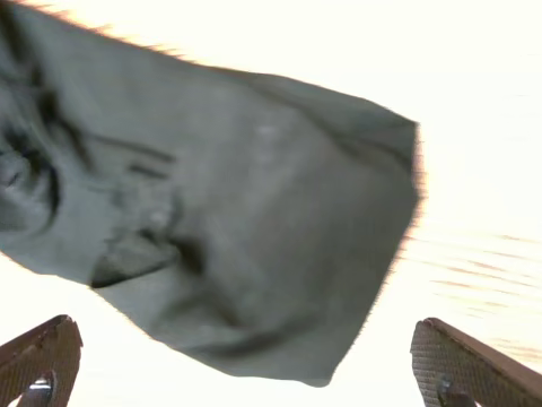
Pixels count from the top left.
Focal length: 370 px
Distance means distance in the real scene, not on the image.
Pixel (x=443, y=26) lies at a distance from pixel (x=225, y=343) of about 23.0 cm.
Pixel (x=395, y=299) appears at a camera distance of 22.3 cm.
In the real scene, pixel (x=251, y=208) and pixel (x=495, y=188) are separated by 13.6 cm, point to point.
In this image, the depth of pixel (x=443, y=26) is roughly 18.9 cm.
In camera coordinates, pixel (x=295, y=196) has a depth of 22.9 cm.
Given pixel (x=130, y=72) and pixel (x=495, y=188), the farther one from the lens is pixel (x=130, y=72).
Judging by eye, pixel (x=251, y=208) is 23.9 cm from the camera.
